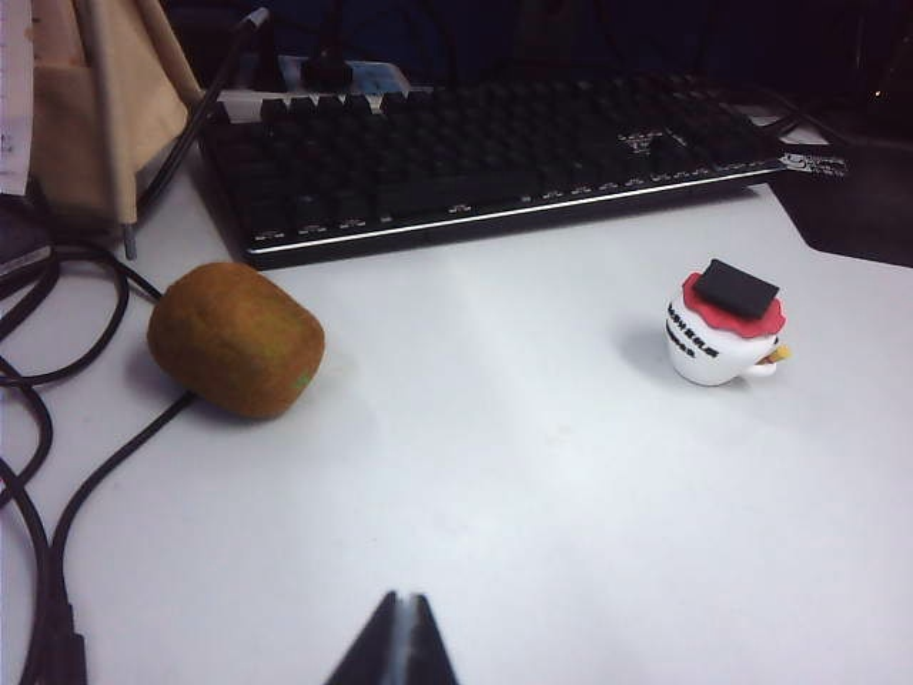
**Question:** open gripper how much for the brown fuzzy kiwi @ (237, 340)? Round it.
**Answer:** 7 centimetres

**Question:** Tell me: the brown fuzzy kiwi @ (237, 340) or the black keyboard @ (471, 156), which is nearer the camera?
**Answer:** the brown fuzzy kiwi

